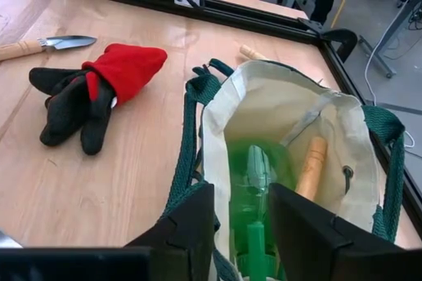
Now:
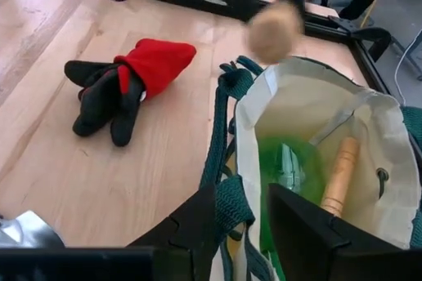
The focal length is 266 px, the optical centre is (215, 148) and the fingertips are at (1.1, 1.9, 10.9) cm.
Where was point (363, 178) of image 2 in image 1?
[331, 176]
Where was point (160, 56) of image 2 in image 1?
[130, 62]
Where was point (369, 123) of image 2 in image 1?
[335, 123]
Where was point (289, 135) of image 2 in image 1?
[260, 137]
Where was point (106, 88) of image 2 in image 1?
[74, 96]
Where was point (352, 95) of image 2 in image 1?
[318, 96]
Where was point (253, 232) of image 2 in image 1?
[220, 238]
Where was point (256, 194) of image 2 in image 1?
[224, 198]
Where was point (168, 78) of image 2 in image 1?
[140, 83]
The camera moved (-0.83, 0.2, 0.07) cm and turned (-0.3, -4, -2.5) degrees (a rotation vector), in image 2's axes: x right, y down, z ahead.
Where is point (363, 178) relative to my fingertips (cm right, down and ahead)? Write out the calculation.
In image 1: (331, 176)
Lens distortion: small
Corrected for the turn = (331, 176) rotated by (0.3, 4, 2.5) degrees = (352, 181)
Parallax in x = 352 - 363 = -11 px
Pixels from centre = 352 - 215 = 137 px
Depth = (focal length * move right - pixels from centre * move ahead) / parallax = (266 * (-0.83) - 137 * 0.07) / (-11) = (-220.78 - 9.59) / (-11) = -230.37 / (-11) = 20.9 cm
Right of the camera = (x - centre x) * depth / focal length = (363 - 215) * 20.9 / 266 = 11.6 cm
Down from the camera = (y - centre y) * depth / focal length = (178 - 148) * 20.9 / 266 = 2.4 cm
From the fingertips = (right, down, depth) - fingertips = (11.6, 2.4, 20.9) - (1.1, 1.9, 10.9) = (10.5, 0.5, 10.0) cm
Between the fingers? no
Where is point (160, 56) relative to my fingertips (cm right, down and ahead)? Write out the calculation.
In image 1: (130, 62)
Lens distortion: small
Corrected for the turn = (130, 62) rotated by (0.3, 4, 2.5) degrees = (154, 59)
Parallax in x = 154 - 160 = -6 px, too small to triangulate
Depth ≈ 32.0 cm
Right of the camera = (x - centre x) * depth / focal length = (160 - 215) * 32.0 / 266 = -6.6 cm
Down from the camera = (y - centre y) * depth / focal length = (56 - 148) * 32.0 / 266 = -11.1 cm
From the fingertips = (right, down, depth) - fingertips = (-6.6, -11.1, 32.0) - (1.1, 1.9, 10.9) = (-7.7, -13.0, 21.1) cm
Between the fingers? no
